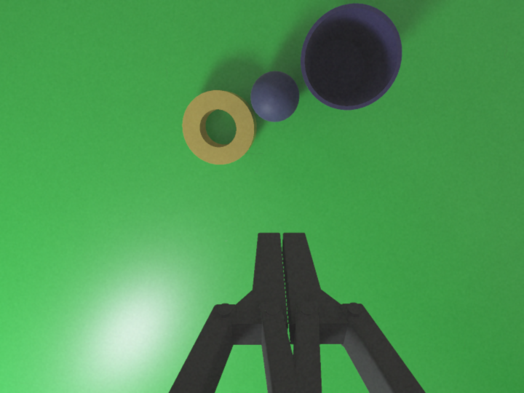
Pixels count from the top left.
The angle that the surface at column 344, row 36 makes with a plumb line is 7°.
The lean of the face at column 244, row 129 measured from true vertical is 90°.
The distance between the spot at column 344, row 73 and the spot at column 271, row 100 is 2.8 inches.
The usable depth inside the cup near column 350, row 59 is 2.9 inches.
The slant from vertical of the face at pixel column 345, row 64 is 90°.
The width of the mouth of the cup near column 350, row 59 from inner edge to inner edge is 2.2 inches.
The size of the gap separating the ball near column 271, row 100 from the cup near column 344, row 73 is 0.3 inches.
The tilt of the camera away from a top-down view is 17°.
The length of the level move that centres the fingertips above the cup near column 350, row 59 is 3.6 inches.
